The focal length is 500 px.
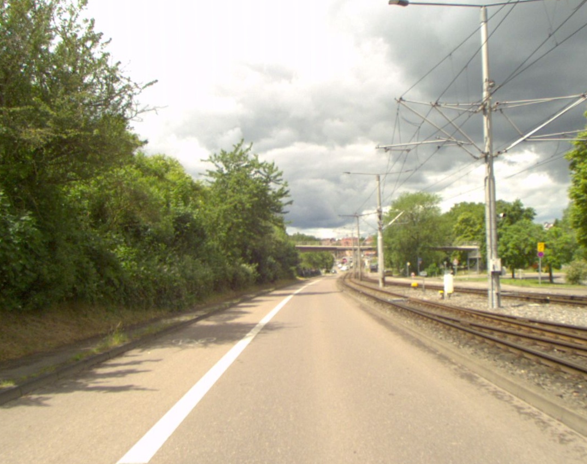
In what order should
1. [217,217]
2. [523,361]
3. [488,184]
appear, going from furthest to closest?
[217,217] → [488,184] → [523,361]

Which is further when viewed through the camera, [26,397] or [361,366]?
[361,366]

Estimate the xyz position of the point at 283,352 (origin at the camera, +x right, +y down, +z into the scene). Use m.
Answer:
(-0.21, 2.61, 10.50)

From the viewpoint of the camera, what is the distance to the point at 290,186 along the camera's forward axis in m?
39.3

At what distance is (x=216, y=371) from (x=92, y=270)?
570 centimetres

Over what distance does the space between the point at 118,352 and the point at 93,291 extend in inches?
173

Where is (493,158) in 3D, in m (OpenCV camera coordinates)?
(6.94, -2.48, 17.50)

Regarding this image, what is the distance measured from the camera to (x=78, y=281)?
45.8 feet

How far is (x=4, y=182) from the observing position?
10821 mm

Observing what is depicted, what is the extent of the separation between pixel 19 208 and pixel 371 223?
1521 inches

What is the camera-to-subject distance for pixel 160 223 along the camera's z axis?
63.2ft

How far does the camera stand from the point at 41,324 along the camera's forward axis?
11.7 metres

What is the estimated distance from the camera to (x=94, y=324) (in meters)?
13.7

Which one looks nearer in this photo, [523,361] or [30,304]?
[523,361]

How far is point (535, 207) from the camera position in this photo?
245ft

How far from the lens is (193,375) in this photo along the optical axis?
27.2ft

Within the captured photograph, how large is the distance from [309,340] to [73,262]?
20.0 feet

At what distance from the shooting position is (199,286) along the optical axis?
24.2 meters

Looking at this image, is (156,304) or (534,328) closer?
(534,328)

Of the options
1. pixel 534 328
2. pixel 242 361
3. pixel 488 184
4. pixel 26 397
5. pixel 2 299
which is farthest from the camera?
pixel 488 184

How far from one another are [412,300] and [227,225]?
15.5 m

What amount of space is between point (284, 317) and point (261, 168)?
2059 cm

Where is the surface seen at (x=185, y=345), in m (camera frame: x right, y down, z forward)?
(-2.65, 2.81, 12.05)
